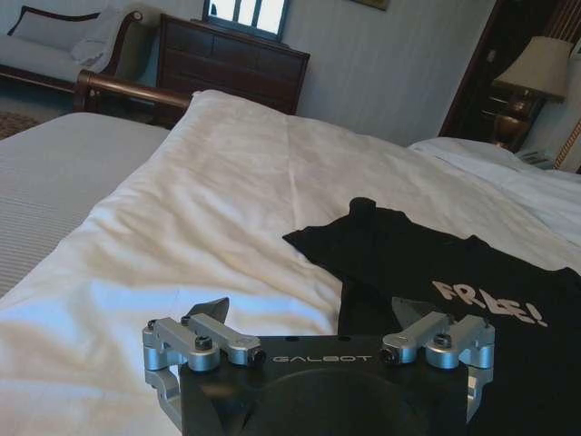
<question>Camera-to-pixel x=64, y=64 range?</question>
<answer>Approximately 8.2 ft.</answer>
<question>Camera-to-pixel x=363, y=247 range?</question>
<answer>Approximately 1.8 ft.</answer>
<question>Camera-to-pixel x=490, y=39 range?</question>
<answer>Approximately 10.4 ft.</answer>
